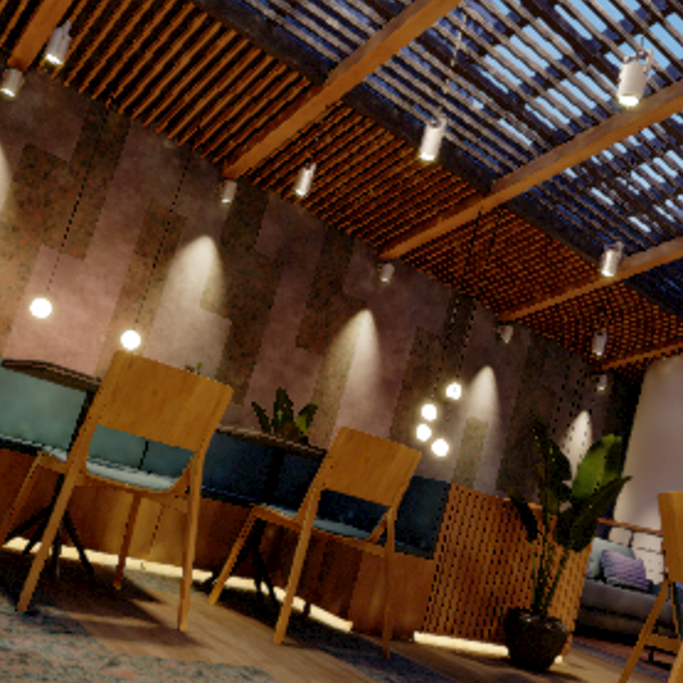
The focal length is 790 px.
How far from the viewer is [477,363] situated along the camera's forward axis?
12835 millimetres

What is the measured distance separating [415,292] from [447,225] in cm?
158

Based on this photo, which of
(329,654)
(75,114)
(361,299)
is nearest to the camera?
(329,654)

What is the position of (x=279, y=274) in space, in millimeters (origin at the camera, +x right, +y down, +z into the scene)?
(-815, -873, 10666)

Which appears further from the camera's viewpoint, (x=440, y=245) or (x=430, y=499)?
(x=440, y=245)

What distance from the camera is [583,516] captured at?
4.01 meters

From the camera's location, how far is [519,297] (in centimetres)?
1268

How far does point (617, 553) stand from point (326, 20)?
6.00m

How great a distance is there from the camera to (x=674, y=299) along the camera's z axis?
12540 mm

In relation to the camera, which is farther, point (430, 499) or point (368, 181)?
point (368, 181)

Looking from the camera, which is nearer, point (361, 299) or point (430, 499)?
point (430, 499)

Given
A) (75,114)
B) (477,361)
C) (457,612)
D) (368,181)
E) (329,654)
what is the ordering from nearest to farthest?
(329,654), (457,612), (75,114), (368,181), (477,361)

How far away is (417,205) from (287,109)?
240cm

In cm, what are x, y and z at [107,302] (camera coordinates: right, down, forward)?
(-273, -44, 929)

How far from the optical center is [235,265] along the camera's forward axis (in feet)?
33.7

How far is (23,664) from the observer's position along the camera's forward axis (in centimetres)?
186

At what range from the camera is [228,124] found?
9708mm

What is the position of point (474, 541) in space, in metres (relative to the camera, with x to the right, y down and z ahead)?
(0.70, 1.06, 4.09)

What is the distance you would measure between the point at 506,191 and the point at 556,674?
23.0ft

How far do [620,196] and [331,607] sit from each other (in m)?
8.03

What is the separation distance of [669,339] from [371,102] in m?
7.47

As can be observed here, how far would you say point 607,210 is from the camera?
10468 mm

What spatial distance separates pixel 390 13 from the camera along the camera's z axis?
787 centimetres
